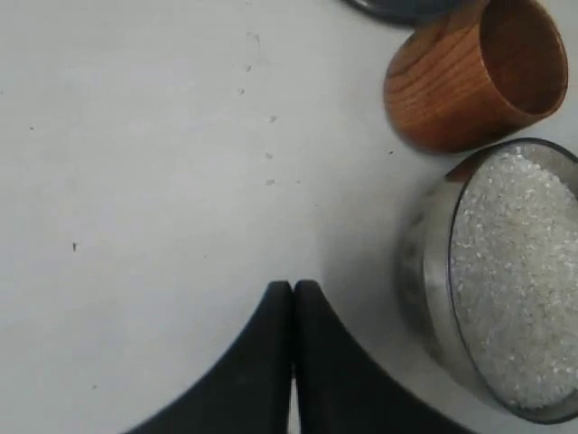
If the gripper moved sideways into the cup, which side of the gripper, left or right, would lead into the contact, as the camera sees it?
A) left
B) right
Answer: B) right
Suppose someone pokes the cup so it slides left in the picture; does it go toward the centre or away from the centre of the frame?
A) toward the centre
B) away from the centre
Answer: A) toward the centre
